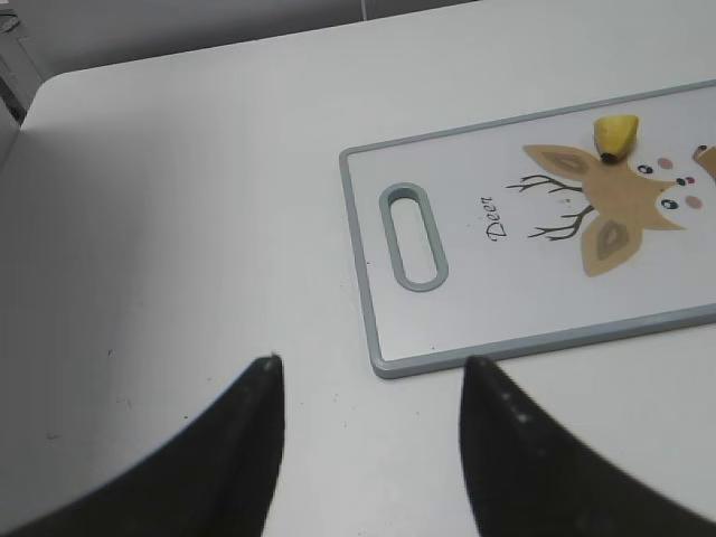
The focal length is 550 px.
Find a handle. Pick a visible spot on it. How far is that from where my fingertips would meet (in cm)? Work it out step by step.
Where the fingertips would meet: at (371, 412), depth ≈ 12.0 cm
Handle: at (401, 190), depth ≈ 45.7 cm
Ahead = object depth - fingertip depth = 45.7 - 12.0 = 33.7 cm
Right of the fingertips ≈ 3.3 cm
Down from the fingertips ≈ -8.4 cm
Distance = √(ahead² + right² + down²) = √(33.7² + 3.3² + (-8.4)²) = 34.9 cm
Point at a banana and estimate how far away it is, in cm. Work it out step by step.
Pixel: (615, 131)
Edges: (616, 115), (616, 161)
Size in pixels = 161 - 115 = 46 px
Actual size ≈ 3.6 cm
Depth = focal length × actual size / size in pixels = 550 × 3.6 / 46 = 43.0 cm
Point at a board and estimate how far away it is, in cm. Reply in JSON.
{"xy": [557, 248], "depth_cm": 40.1}
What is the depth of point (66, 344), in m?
0.403
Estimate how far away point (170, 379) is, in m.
0.374
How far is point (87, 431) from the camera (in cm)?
35.7
